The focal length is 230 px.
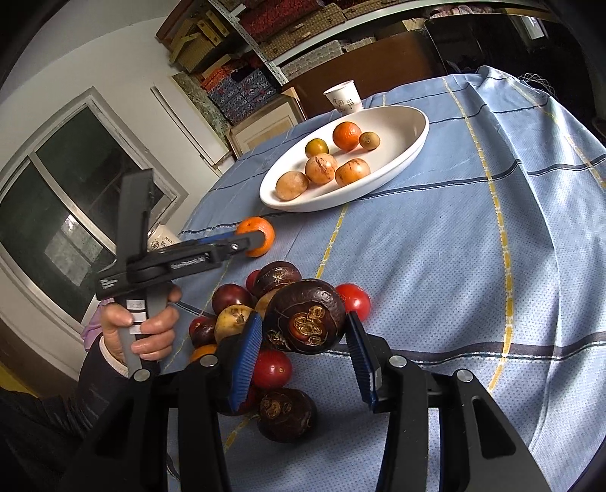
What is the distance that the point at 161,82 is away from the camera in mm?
1070

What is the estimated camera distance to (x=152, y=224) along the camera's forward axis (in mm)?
1288

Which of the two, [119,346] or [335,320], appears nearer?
[335,320]

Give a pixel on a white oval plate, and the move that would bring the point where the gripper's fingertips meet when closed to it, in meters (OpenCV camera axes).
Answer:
[402,159], offset (0.091, -0.129, 0.063)

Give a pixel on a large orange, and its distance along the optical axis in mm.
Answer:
[257, 224], 260 mm

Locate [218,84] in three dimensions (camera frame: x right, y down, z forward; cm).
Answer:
(-64.7, -130.8, 130.3)

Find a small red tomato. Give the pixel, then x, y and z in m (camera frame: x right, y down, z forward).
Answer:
[354, 301], at (0.032, 0.028, 0.146)

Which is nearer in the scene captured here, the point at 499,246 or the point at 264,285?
the point at 499,246

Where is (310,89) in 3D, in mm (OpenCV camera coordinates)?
(35, -1004, 1120)

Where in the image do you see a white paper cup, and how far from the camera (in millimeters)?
(343,97), 402 millimeters

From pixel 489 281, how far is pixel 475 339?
4.2 cm

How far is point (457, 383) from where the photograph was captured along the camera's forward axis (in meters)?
0.061

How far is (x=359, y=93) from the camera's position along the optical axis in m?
1.035

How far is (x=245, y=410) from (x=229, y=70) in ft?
6.313

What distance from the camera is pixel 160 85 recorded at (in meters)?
1.071

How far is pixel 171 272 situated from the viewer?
0.539ft

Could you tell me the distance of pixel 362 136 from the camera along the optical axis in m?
0.281

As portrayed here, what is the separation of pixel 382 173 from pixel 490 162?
0.410 feet

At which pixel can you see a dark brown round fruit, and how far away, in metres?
(305,322), 0.111 metres

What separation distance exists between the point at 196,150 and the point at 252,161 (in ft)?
3.601

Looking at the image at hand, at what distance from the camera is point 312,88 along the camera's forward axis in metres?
1.115

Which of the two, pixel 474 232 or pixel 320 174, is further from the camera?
pixel 320 174
